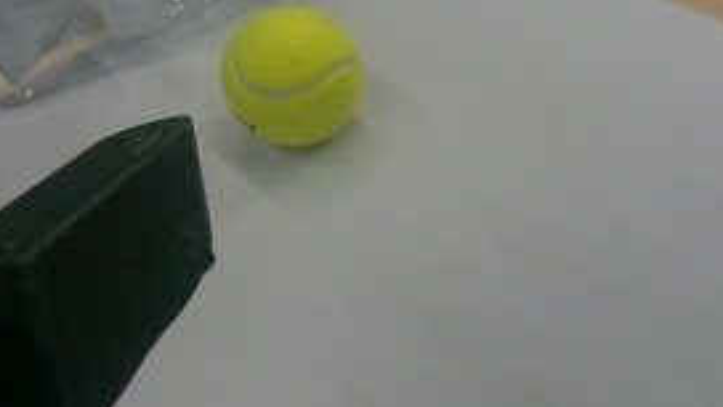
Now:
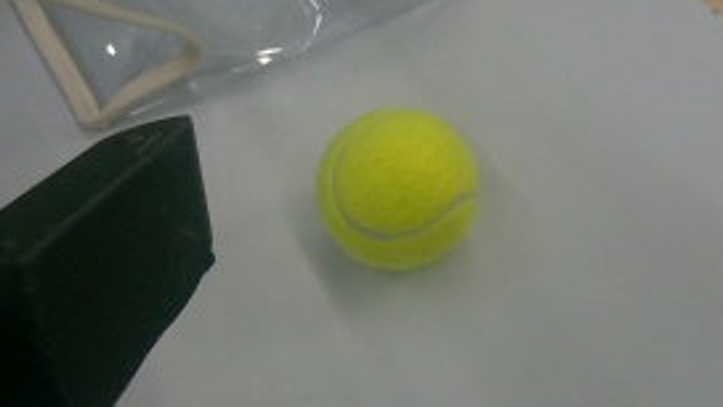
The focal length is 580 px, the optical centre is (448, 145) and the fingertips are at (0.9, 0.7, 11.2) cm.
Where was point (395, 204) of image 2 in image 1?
[287, 63]
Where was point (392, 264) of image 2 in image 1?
[296, 133]
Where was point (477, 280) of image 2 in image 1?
[378, 150]
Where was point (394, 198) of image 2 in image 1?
[286, 58]
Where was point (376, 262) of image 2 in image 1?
[282, 135]
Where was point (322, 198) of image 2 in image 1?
[227, 80]
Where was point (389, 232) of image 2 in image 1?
[287, 89]
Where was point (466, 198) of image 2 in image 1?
[351, 63]
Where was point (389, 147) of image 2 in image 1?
[276, 22]
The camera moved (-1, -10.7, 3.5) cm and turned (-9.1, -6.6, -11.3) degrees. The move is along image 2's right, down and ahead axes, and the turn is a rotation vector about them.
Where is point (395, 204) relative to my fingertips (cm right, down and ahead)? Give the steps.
In image 1: (287, 63)
Lens distortion: small
With the camera's turn undone = (287, 63) rotated by (9.1, 6.6, 11.3) degrees = (380, -55)
Parallax in y = -55 − 204 = -259 px
Pixels from centre = -55 − 145 = -200 px
Depth = (focal length × move down − pixels from centre × move ahead) / parallax = (580 × (-10.7) − (-200) × 3.5) / (-259) = (-6206 − (-700)) / (-259) = -5506 / (-259) = 21.3 cm
Right of the camera = (x − centre x) × depth / focal length = (395 − 448) × 21.3 / 580 = -1.9 cm
Down from the camera = (y − centre y) × depth / focal length = (204 − 145) × 21.3 / 580 = 2.2 cm
Offset = (right, down, depth) − fingertips = (-1.9, 2.2, 21.3) − (0.9, 0.7, 11.2) = (-2.8, 1.5, 10.1) cm
Between the fingers? no
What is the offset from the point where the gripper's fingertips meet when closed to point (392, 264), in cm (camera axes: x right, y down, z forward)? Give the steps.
In image 1: (296, 133)
Lens distortion: small
With the camera's turn undone = (296, 133) rotated by (9.1, 6.6, 11.3) degrees = (377, 18)
Parallax in y = 18 − 264 = -246 px
Pixels from centre = 18 − 145 = -127 px
Depth = (focal length × move down − pixels from centre × move ahead) / parallax = (580 × (-10.7) − (-127) × 3.5) / (-246) = (-6206 − (-444.5)) / (-246) = -5761.5 / (-246) = 23.4 cm
Right of the camera = (x − centre x) × depth / focal length = (392 − 448) × 23.4 / 580 = -2.3 cm
Down from the camera = (y − centre y) × depth / focal length = (264 − 145) × 23.4 / 580 = 4.8 cm
Offset = (right, down, depth) − fingertips = (-2.3, 4.8, 23.4) − (0.9, 0.7, 11.2) = (-3.2, 4.1, 12.2) cm
Between the fingers? no
